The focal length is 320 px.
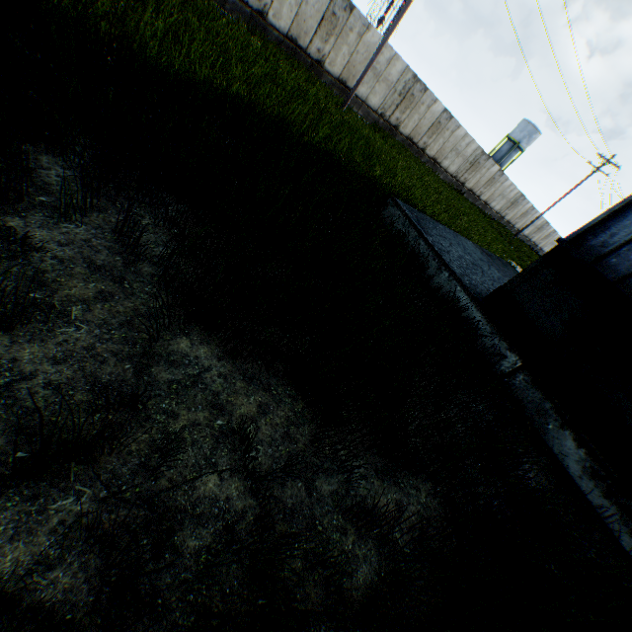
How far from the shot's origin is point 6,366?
168 cm

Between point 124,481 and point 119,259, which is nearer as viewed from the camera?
point 124,481

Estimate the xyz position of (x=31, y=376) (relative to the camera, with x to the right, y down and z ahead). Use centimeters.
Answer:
(-155, 33, 172)

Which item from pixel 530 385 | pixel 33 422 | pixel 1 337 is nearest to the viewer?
pixel 33 422

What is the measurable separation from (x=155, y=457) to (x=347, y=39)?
21.6 meters

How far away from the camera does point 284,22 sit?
15.2 meters

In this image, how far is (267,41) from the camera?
14344 millimetres

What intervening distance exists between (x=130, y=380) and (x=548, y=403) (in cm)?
556

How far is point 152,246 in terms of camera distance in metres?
2.85

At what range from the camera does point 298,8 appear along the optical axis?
49.0 feet

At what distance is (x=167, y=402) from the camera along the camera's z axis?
2055 millimetres

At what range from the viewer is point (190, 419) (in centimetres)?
207

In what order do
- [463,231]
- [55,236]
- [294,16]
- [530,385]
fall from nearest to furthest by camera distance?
1. [55,236]
2. [530,385]
3. [463,231]
4. [294,16]

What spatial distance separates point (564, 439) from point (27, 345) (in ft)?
20.4

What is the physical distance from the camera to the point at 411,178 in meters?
13.9

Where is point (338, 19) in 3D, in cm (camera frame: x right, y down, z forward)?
(111, -1488, 1584)

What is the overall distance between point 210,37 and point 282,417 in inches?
387

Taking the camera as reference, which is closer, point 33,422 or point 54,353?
point 33,422

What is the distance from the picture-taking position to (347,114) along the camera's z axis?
15719mm

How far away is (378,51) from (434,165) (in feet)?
47.4

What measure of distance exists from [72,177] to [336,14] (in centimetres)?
1906

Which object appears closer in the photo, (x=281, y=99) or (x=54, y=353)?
(x=54, y=353)

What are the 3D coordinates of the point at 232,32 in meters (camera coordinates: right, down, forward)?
(-2.81, -9.56, 10.64)
